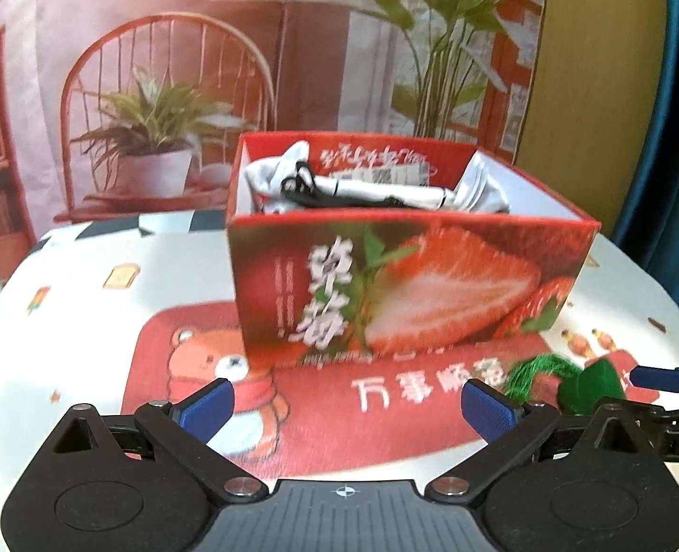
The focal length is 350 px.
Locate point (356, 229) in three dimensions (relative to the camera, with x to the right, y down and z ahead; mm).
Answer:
(9, -26, 198)

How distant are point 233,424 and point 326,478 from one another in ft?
0.232

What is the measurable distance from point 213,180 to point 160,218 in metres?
0.148

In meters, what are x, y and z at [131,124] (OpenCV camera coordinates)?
(-0.351, -0.259, 0.482)

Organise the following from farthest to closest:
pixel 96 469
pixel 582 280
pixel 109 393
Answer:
pixel 582 280
pixel 109 393
pixel 96 469

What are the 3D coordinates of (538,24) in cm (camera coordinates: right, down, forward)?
(38.1, -50.1, 47.6)

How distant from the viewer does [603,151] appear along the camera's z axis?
54.5cm

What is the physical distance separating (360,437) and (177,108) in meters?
0.548

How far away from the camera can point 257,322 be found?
223 millimetres

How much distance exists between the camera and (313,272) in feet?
0.687

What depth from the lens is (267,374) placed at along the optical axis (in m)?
0.249

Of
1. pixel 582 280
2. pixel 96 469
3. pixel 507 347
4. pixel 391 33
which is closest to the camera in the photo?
pixel 96 469

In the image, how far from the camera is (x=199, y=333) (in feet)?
0.911

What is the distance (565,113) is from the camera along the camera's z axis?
554mm

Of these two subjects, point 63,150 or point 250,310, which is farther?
point 63,150

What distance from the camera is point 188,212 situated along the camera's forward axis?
1.577ft

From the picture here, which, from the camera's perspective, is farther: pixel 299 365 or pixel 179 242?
pixel 179 242

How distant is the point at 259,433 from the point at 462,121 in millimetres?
618

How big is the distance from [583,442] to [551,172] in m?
0.735

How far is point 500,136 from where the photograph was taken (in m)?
0.618

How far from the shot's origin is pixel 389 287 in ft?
0.748

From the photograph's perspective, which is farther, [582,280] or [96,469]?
[582,280]

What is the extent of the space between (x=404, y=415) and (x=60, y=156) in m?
0.685
